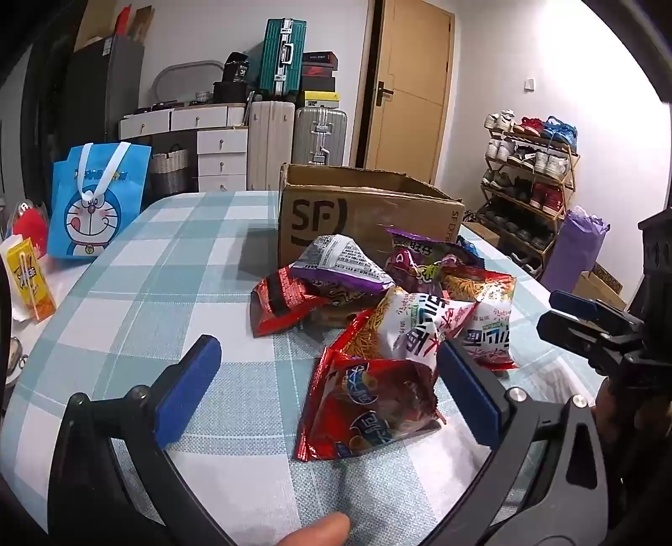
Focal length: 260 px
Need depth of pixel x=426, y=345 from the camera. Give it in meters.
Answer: 0.178 meters
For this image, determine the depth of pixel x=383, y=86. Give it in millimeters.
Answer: 2229 millimeters
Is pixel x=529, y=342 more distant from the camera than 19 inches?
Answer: nope
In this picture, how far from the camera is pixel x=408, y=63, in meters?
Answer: 2.147 meters
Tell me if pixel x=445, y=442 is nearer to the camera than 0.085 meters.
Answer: nope
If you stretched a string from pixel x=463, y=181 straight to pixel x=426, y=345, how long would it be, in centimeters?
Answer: 311.7 centimeters
